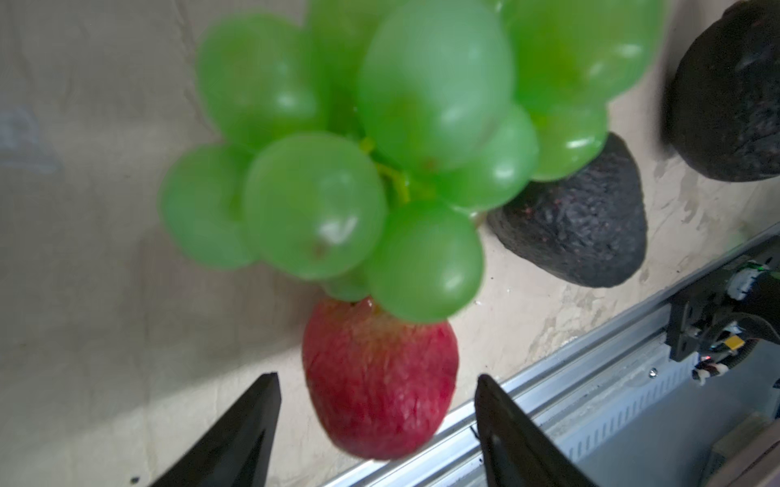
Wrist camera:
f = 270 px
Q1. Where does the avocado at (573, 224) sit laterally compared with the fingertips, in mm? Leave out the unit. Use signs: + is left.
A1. -72

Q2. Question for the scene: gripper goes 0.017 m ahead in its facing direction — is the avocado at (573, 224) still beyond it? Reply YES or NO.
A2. YES

